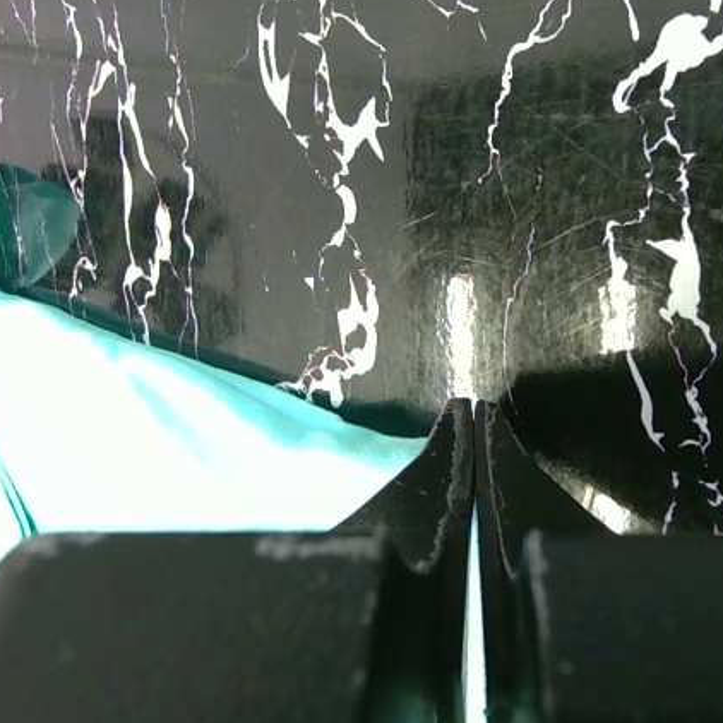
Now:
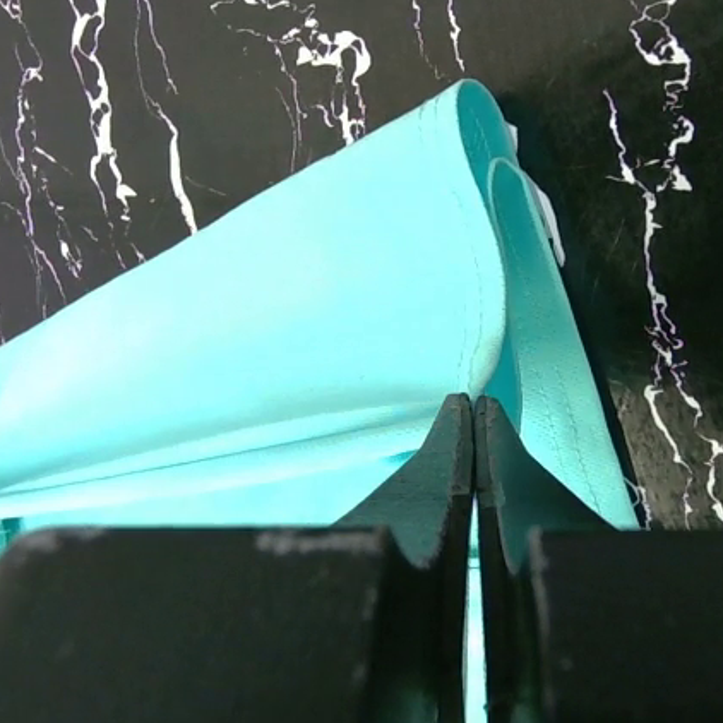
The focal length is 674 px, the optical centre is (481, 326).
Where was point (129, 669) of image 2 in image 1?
on the gripper
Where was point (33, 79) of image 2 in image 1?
[88, 269]
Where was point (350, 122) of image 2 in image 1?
hidden
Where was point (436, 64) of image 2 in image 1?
hidden
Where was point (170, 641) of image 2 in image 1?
on the gripper
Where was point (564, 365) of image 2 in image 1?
out of view
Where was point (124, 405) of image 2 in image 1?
hidden
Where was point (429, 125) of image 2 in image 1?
out of view
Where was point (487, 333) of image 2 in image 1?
out of view
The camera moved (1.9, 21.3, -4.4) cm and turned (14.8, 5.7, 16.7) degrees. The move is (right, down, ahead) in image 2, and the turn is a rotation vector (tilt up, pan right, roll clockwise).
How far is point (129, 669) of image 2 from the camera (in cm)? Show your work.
Match in image 1: it moves with the camera, so can't triangulate
Estimated depth: about 3.0 cm
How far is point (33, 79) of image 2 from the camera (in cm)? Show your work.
Match in image 1: (88, 269)
Lens distortion: small
Corrected for the turn = (88, 269) rotated by (-14.8, -5.7, -16.7) degrees = (3, 584)
Disparity in y = 584 - 79 = 505 px
Pixels from centre = 584 - 326 = 258 px
Depth = (focal length * move down - pixels from centre * move ahead) / disparity = (674 * 21.3 - 258 * (-4.4)) / 505 = (14356.2 - (-1135.2)) / 505 = 15491.4 / 505 = 30.7 cm
